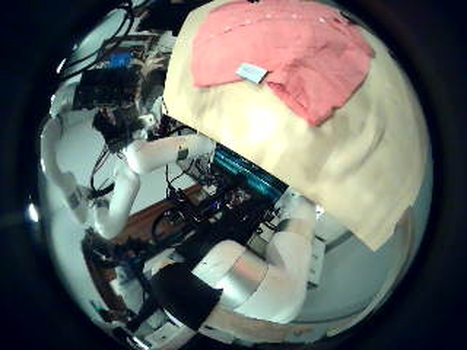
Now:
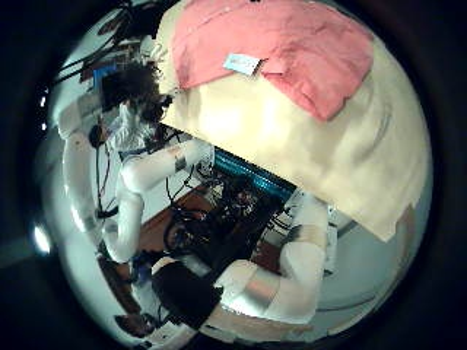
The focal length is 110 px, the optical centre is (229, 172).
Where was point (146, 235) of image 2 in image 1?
[133, 226]
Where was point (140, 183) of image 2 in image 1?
[142, 164]
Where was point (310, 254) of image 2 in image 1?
[297, 244]
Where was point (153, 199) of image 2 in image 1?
[146, 192]
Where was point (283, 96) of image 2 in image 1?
[282, 103]
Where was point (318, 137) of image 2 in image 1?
[309, 141]
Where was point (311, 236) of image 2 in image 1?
[299, 229]
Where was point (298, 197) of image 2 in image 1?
[288, 198]
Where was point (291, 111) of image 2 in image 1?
[287, 116]
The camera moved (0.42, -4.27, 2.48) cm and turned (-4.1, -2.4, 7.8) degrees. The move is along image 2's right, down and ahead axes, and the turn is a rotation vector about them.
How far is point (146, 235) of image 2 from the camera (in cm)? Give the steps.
Match in image 1: (133, 226)
Lens distortion: too large to triangulate
Depth: about 111.2 cm
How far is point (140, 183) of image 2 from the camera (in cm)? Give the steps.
Match in image 1: (142, 164)
Lens distortion: too large to triangulate
Depth: about 25.3 cm
